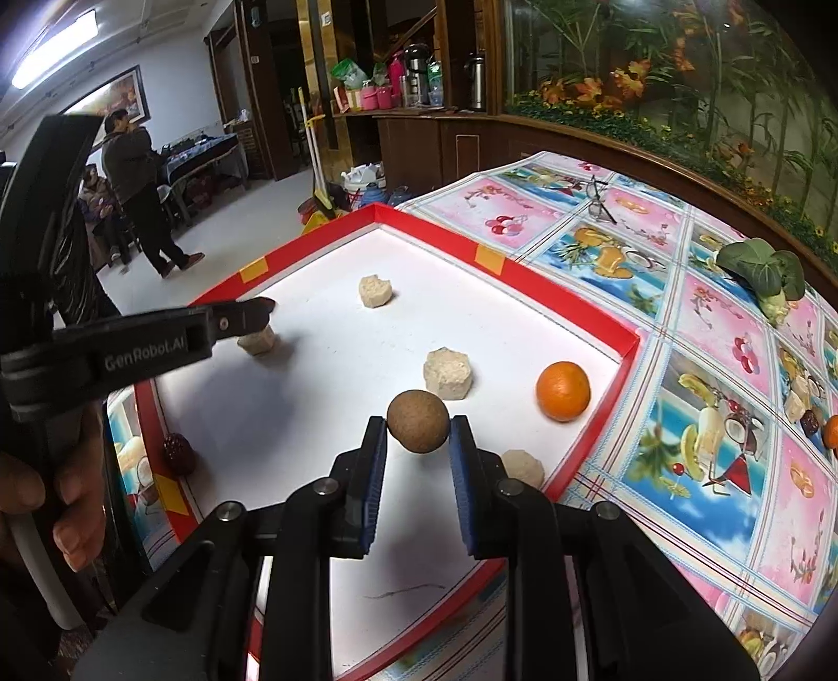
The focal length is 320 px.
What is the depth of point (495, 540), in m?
0.063
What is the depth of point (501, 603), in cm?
10.1
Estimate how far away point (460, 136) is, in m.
1.125
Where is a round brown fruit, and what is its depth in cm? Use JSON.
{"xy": [417, 415], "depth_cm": 11.2}
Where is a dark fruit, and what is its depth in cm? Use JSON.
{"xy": [182, 459], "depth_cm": 13.3}
